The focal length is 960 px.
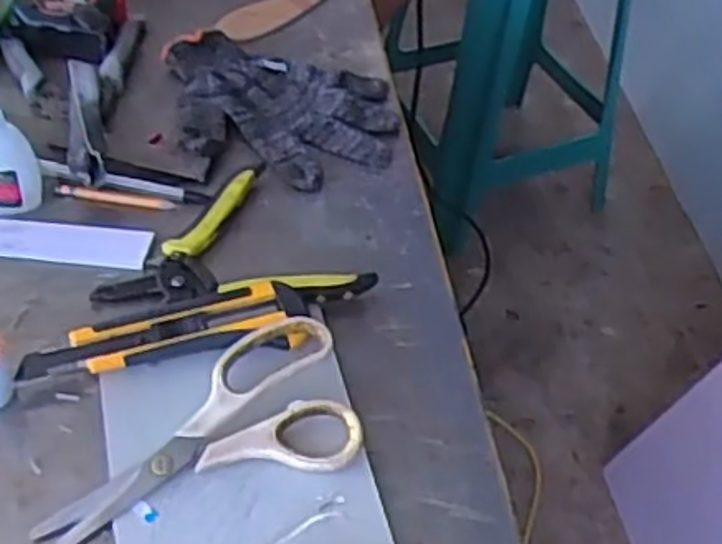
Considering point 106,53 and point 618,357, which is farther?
point 618,357

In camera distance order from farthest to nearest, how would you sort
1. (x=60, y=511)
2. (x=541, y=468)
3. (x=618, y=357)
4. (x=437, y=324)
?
(x=618, y=357)
(x=541, y=468)
(x=437, y=324)
(x=60, y=511)

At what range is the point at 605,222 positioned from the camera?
1.797 m

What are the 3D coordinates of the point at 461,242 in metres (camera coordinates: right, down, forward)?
(0.166, -0.049, 1.587)

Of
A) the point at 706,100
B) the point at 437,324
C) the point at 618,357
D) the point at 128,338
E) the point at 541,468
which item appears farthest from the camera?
the point at 706,100

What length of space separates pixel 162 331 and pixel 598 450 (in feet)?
3.397

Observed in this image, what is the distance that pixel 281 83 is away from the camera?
0.747 meters

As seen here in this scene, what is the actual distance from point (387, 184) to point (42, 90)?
0.273 m

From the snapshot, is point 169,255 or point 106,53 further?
point 106,53

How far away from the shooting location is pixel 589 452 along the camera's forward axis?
56.83 inches

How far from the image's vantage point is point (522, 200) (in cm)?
184.6

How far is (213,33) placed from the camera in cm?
76.8

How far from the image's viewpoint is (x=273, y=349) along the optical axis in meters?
0.561

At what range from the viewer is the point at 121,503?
0.494m

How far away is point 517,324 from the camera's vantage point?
1.579m

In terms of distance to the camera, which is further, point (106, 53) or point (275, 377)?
point (106, 53)

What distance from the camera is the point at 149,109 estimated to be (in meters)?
0.710

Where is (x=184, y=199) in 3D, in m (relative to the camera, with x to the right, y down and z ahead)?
(-0.123, -0.050, 0.658)

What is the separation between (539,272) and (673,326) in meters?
0.239

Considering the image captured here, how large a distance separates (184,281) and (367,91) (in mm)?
244

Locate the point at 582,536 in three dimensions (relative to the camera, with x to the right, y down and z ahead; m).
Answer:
(0.306, 0.366, 1.349)

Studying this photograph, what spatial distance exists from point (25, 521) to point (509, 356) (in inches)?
44.16

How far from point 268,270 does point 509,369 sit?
96.5cm
